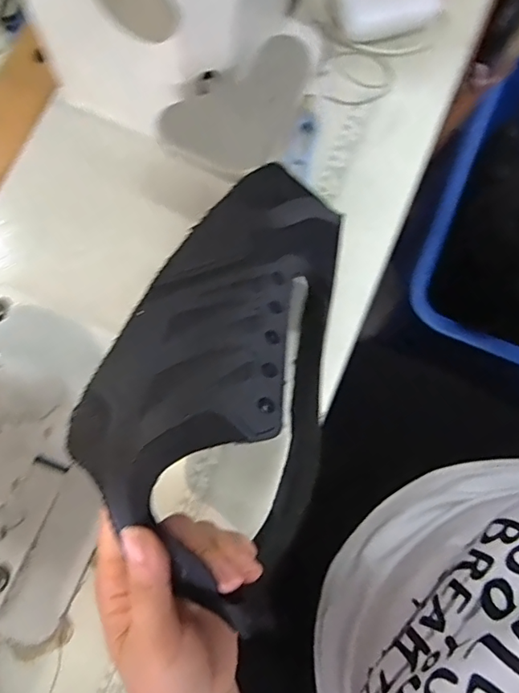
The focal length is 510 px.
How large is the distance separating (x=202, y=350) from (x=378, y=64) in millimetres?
321

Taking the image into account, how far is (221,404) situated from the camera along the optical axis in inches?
9.21

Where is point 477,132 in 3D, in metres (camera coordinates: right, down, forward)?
(0.249, -0.244, 0.582)

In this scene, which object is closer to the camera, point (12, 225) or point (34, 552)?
point (34, 552)

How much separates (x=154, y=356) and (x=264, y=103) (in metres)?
0.192

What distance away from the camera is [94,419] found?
0.805 ft

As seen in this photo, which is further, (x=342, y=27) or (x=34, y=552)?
(x=342, y=27)

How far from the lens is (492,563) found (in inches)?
10.73

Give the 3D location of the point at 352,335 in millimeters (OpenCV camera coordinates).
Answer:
(70, -8, 387)

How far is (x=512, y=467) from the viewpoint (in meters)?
0.417

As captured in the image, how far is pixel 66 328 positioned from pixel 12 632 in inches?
8.03

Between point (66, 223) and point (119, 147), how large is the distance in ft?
0.239

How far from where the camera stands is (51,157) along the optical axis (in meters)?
0.391

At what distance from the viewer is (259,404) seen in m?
0.239

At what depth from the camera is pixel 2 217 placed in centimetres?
37.7

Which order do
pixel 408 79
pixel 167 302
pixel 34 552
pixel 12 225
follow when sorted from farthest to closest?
pixel 408 79
pixel 12 225
pixel 34 552
pixel 167 302

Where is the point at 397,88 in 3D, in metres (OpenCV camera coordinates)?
(0.113, -0.212, 0.419)

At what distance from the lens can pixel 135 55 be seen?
30.6 cm

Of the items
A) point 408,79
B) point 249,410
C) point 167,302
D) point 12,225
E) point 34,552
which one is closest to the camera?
point 249,410

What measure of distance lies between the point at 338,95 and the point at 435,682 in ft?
1.335

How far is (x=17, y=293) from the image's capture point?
365 millimetres

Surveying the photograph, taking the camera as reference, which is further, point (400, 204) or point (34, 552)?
point (400, 204)

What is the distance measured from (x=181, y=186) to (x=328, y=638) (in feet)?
1.227
